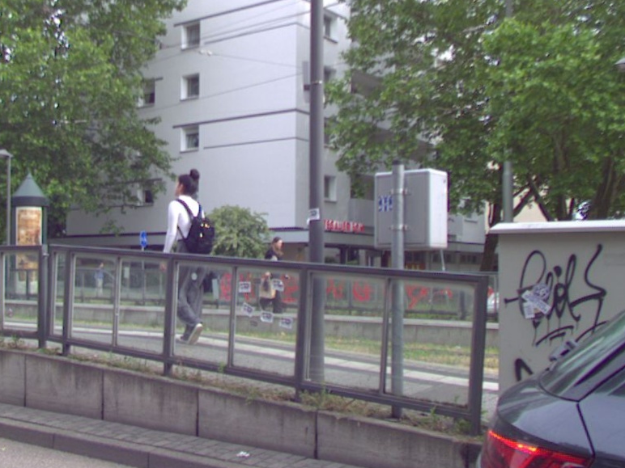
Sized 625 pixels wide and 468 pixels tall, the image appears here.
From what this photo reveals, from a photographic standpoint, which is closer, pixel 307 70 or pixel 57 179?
pixel 307 70

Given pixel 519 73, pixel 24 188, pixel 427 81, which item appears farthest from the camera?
pixel 427 81

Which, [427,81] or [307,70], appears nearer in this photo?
[307,70]

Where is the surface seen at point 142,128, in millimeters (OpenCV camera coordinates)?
(-9570, -5863, 44939)

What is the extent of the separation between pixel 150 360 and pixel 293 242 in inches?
1222

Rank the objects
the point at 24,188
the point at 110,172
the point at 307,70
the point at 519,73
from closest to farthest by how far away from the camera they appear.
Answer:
1. the point at 307,70
2. the point at 519,73
3. the point at 24,188
4. the point at 110,172

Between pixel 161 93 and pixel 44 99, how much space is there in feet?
37.5

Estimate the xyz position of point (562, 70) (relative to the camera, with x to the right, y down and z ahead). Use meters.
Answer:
(7.29, -4.75, 26.18)

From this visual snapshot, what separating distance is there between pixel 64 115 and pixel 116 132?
24.9ft

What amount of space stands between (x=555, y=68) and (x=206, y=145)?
21046 millimetres

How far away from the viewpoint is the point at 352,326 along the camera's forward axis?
49.8ft

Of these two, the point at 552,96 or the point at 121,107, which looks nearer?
the point at 552,96

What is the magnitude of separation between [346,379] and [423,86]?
29223 millimetres

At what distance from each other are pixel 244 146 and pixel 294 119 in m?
3.00

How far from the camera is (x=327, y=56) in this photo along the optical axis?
19.5 feet

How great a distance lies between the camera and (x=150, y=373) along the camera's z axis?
20.2 feet

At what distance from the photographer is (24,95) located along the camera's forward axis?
33.6m

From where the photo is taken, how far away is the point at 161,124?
4436 cm

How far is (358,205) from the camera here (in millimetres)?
44668

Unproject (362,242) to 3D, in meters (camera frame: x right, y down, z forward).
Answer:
(2.36, 0.40, 41.70)

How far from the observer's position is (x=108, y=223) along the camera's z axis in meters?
46.2

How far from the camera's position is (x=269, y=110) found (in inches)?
1606

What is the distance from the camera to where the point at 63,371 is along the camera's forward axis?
661cm
